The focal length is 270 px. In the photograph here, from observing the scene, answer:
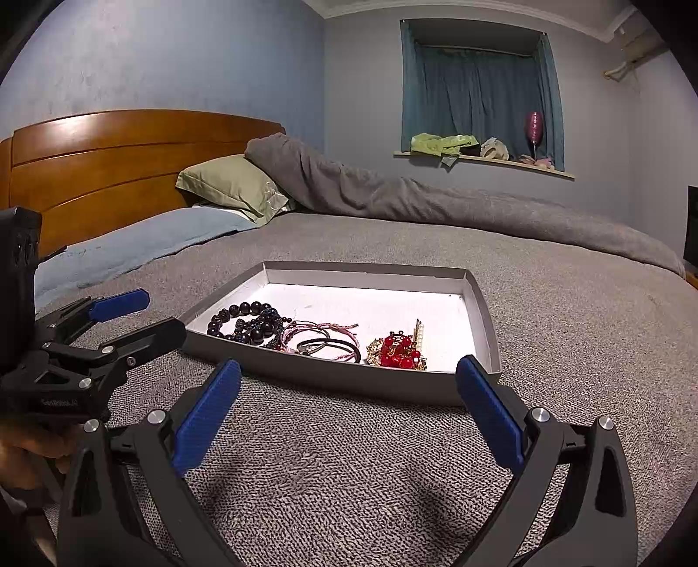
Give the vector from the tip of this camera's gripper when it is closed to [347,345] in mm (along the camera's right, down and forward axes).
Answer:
(0, 19, 118)

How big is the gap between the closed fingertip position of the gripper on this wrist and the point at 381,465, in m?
0.07

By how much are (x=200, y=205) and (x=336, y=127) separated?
1.76 meters

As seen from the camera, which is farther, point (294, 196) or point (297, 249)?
point (294, 196)

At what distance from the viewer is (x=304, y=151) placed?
1.00m

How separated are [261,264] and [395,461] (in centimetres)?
32.9

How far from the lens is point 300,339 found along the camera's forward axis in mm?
263

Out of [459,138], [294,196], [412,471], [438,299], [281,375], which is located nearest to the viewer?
[412,471]

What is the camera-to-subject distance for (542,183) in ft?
5.52

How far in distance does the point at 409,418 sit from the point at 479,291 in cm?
16.2

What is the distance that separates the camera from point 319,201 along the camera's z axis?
1003 mm

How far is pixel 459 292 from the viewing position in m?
0.32

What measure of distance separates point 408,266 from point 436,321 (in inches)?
3.46

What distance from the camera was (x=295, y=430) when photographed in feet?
0.51

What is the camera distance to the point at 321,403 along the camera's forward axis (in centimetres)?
18.2

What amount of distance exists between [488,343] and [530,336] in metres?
0.09

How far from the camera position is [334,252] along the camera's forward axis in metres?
0.56

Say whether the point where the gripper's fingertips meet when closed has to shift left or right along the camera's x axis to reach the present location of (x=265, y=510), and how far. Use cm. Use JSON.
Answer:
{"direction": "left", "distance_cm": 4.2}

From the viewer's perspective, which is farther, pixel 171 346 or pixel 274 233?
pixel 274 233

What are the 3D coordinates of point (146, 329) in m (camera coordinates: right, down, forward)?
(-0.105, 0.023, 0.112)

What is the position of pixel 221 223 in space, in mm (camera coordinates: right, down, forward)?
(-387, -198, 760)

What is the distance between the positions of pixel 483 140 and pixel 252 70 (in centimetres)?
223.8

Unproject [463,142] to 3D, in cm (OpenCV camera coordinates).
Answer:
(96.1, -116.8, 180.2)

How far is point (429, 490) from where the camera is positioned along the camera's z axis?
0.361 ft

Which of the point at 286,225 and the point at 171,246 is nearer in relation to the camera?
the point at 171,246

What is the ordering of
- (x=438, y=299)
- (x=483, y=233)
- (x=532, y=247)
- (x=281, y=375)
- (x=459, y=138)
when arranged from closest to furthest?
(x=281, y=375), (x=438, y=299), (x=532, y=247), (x=483, y=233), (x=459, y=138)

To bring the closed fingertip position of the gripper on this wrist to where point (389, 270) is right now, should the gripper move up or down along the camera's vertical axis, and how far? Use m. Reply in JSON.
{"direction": "up", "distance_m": 0.057}
